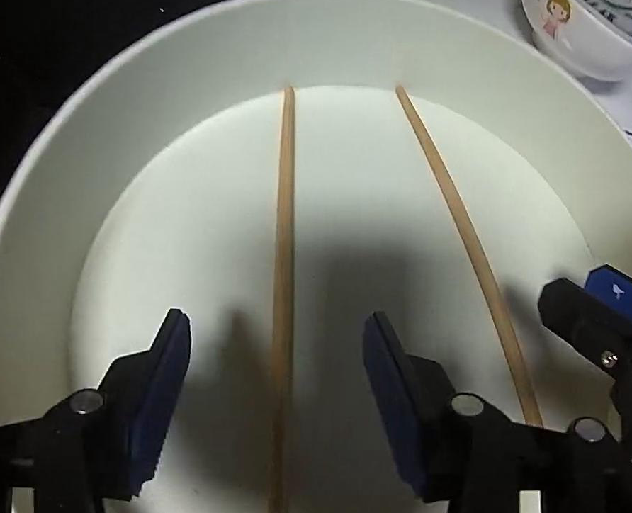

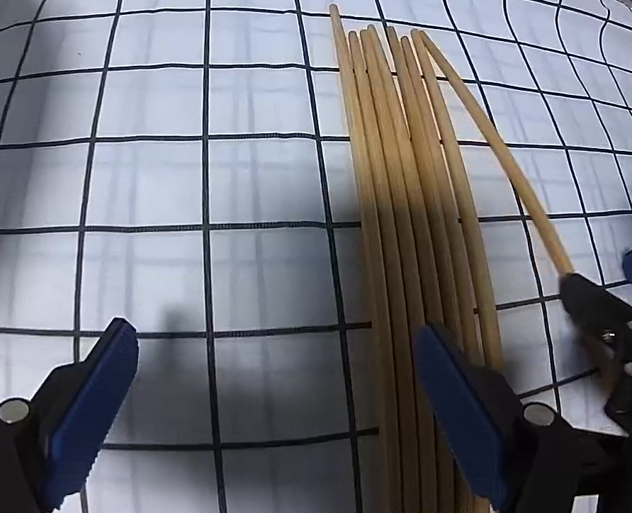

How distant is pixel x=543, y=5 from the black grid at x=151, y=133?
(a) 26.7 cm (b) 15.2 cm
(a) 26.7 cm
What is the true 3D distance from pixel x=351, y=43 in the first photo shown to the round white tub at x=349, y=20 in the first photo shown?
1.3 cm
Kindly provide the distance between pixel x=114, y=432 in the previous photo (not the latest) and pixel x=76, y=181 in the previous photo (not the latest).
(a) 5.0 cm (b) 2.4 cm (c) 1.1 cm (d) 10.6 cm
(d) 10.6 cm
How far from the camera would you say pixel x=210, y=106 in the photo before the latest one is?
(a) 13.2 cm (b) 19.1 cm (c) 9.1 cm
(b) 19.1 cm
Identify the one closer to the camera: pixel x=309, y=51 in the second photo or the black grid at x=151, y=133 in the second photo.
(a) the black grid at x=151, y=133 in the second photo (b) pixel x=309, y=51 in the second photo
(a) the black grid at x=151, y=133 in the second photo
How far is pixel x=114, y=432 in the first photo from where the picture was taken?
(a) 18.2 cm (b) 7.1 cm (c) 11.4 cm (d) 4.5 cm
(b) 7.1 cm
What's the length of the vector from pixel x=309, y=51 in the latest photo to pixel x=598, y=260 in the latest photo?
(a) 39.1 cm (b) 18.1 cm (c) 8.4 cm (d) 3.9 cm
(b) 18.1 cm
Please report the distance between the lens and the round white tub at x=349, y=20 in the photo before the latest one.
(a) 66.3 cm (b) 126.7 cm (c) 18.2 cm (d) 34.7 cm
(c) 18.2 cm
